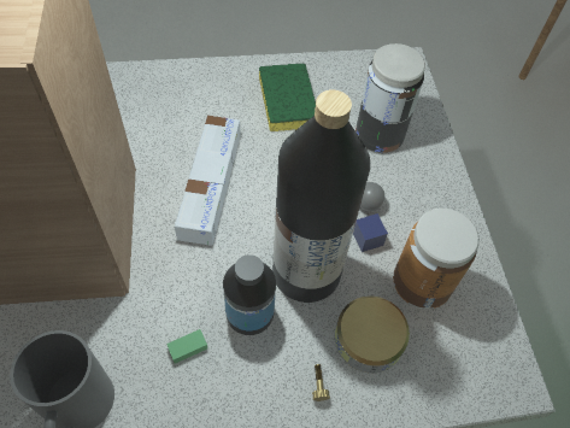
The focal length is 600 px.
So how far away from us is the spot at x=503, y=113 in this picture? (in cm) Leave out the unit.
197.7
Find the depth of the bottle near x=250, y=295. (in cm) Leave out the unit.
63.7
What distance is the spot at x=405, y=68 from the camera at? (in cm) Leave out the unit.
75.3
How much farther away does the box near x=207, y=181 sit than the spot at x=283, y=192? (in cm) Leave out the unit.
21.3
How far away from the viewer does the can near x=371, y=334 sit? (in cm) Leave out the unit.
68.2
